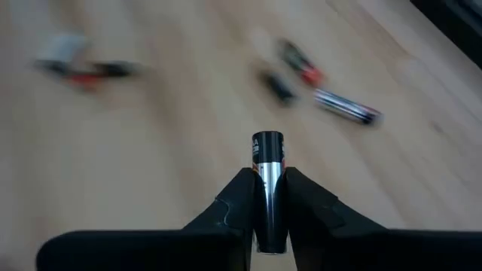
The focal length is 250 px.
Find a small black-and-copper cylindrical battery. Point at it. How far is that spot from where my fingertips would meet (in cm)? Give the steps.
Where the fingertips would meet: pixel (266, 178), depth ≈ 10.9 cm
Small black-and-copper cylindrical battery: pixel (268, 147), depth ≈ 9.3 cm
Forward = object depth - fingertip depth = 9.3 - 10.9 = -1.6 cm
Right of the fingertips ≈ -0.1 cm
Down from the fingertips ≈ -1.4 cm
Total distance = √(forward² + right² + down²) = √((-1.6)² + (-0.1)² + (-1.4)²) = 2.1 cm
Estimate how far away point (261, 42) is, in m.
0.233
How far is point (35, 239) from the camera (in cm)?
20.1
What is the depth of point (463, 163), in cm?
18.0
